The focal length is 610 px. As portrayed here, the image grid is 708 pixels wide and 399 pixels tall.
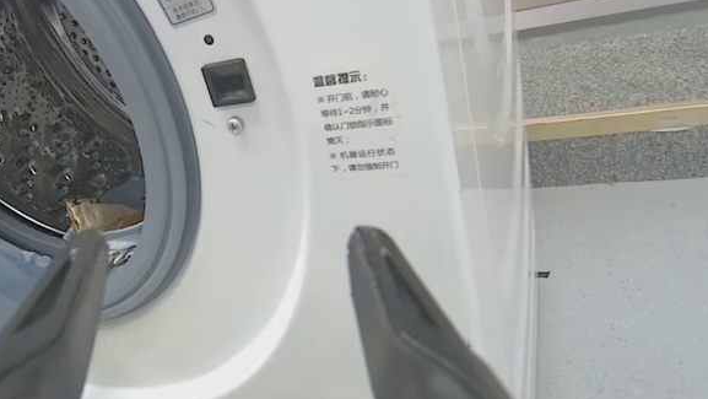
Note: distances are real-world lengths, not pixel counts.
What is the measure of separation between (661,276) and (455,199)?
0.634 metres

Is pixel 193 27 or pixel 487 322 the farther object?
pixel 487 322

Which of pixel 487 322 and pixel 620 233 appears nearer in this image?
pixel 487 322

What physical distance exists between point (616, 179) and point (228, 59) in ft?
2.750

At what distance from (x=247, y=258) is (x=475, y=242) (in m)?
0.127

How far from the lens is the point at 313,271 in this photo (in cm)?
31.5

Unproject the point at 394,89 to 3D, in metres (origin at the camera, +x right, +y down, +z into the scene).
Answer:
(0.015, -0.044, 0.247)

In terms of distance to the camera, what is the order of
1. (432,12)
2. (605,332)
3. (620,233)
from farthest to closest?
1. (620,233)
2. (605,332)
3. (432,12)

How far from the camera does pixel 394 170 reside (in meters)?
0.269

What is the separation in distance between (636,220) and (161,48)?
79.0 centimetres

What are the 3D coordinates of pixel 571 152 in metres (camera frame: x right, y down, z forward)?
(0.313, -0.071, 0.975)

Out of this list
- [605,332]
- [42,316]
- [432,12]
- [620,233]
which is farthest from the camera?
[620,233]

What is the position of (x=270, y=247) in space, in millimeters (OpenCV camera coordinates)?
(-47, 27, 336)

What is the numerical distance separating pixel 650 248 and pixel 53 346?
0.883m

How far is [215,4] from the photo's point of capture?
0.260m

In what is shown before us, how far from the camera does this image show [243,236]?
1.114 ft

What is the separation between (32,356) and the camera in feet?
0.241

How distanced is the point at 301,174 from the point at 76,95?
0.544 metres

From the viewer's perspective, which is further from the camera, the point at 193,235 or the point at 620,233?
the point at 620,233

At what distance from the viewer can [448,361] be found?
80mm

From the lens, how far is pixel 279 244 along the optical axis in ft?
1.090

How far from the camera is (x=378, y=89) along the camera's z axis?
0.248m

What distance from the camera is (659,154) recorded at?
961 millimetres
